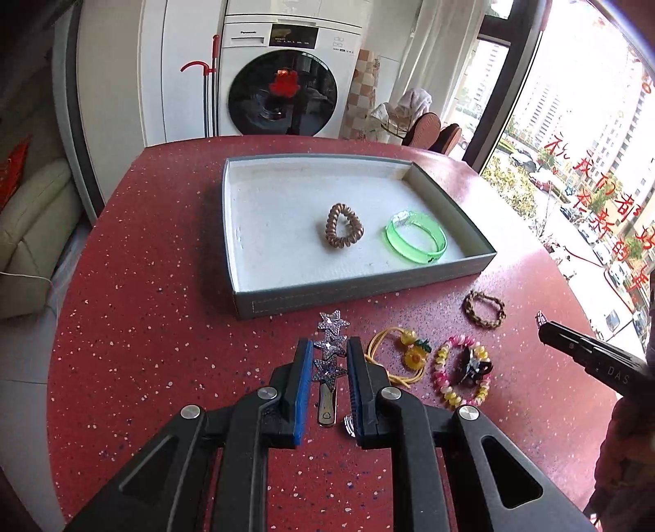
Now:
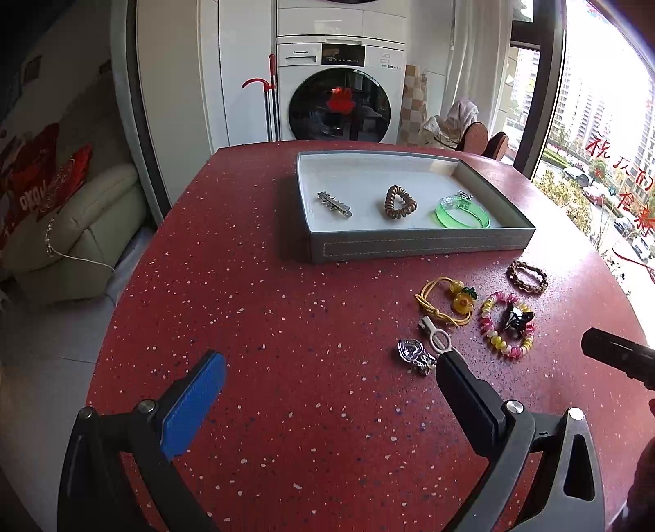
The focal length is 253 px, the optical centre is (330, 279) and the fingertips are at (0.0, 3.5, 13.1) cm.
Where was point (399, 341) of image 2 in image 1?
[346, 415]
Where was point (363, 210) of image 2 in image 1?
[300, 236]
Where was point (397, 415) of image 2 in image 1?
[349, 489]
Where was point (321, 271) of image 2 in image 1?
[252, 330]
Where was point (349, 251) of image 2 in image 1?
[283, 305]
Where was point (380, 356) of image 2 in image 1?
[325, 432]
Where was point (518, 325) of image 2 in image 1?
[474, 376]
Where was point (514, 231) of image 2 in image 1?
[474, 260]
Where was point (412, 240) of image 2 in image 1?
[356, 287]
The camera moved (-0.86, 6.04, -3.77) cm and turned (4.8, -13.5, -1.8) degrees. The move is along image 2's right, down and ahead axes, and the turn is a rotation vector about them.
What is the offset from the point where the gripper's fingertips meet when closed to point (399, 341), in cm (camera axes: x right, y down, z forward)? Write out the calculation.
Match in image 1: (346, 415)
Lens distortion: too large to triangulate
Depth by eye: about 17.5 cm
Right of the camera: about 5.0 cm
Down from the camera: about 4.5 cm
Offset = (right, down, depth) - fingertips = (5.0, 4.5, 17.5) - (0.0, 3.5, 13.1) = (5.0, 1.0, 4.4) cm
Between the fingers? no
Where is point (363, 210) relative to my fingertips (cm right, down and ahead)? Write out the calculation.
Match in image 1: (300, 236)
Lens distortion: small
Without the rotation = (300, 236) rotated by (-4.8, 13.5, 1.8) degrees = (361, 258)
Shift in y = 258 - 210 = 48 px
Pixels from centre = 258 - 279 = -21 px
Depth = (focal length * move down - pixels from centre * move ahead) / shift = (253 * 6.04 - (-21) * (-3.77)) / 48 = (1528.12 - 79.17) / 48 = 1448.95 / 48 = 30.2 cm
Right of the camera: about 4.1 cm
Down from the camera: about -8.6 cm
Offset = (right, down, depth) - fingertips = (4.1, -8.6, 30.2) - (0.0, 3.5, 13.1) = (4.1, -12.1, 17.1) cm
Between the fingers? no
